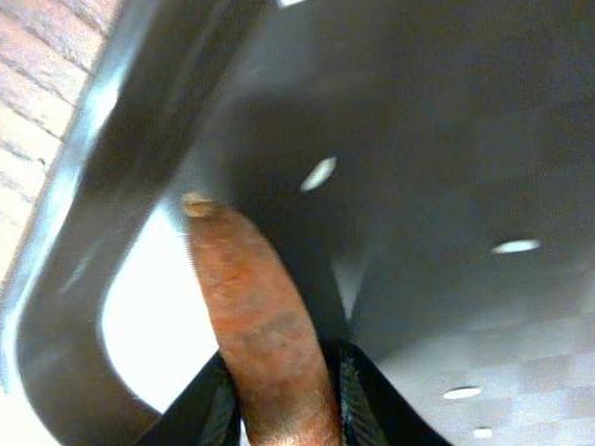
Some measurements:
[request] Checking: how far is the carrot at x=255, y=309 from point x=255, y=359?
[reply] The distance separating the carrot at x=255, y=309 and point x=255, y=359 is roughly 10 millimeters.
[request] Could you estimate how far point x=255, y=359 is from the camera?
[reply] Measured from the camera, point x=255, y=359 is 75 millimeters away.
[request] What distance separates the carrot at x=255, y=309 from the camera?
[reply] Relative to the camera, the carrot at x=255, y=309 sits at a depth of 74 millimeters.
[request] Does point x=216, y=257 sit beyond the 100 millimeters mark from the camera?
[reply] no
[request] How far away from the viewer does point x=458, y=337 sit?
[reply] The distance from the camera to point x=458, y=337 is 95 millimeters.
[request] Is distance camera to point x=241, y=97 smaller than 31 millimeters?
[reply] no
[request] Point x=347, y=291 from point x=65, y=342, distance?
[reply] The real-world distance between point x=347, y=291 and point x=65, y=342 is approximately 67 millimeters.
